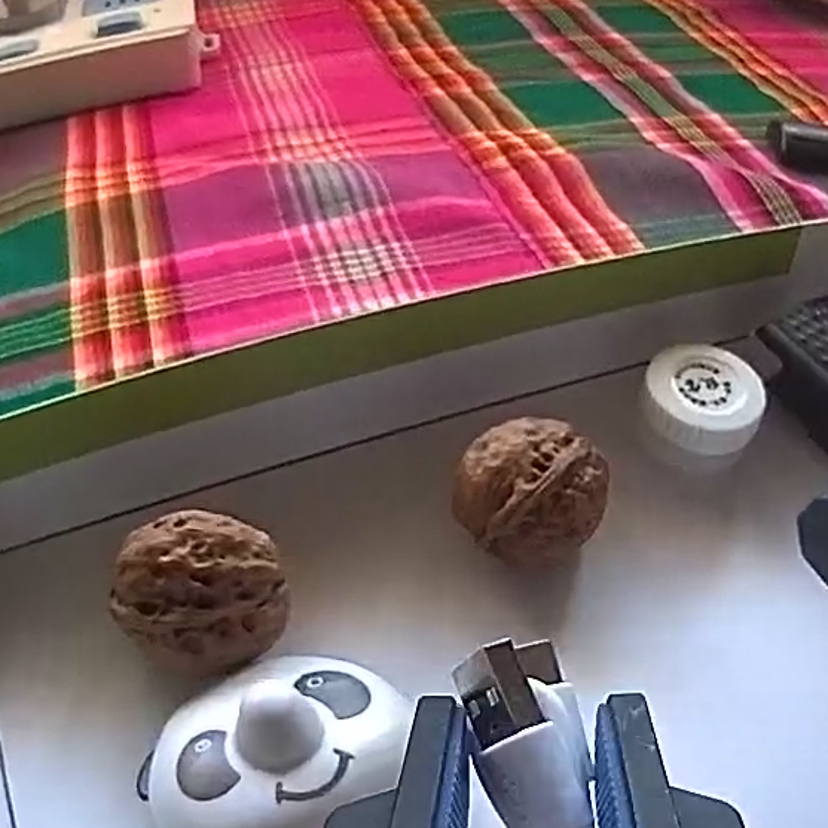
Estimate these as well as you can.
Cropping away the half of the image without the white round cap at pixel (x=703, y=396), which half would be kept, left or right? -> Right.
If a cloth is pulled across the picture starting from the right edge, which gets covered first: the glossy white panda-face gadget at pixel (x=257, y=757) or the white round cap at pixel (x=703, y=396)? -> The white round cap.
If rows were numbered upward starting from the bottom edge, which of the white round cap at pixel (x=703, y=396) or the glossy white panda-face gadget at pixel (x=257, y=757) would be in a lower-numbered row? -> The glossy white panda-face gadget.
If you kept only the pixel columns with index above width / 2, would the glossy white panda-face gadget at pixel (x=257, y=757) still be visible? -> No.
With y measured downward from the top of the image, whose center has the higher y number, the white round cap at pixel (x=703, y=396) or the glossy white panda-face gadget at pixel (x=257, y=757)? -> The glossy white panda-face gadget.
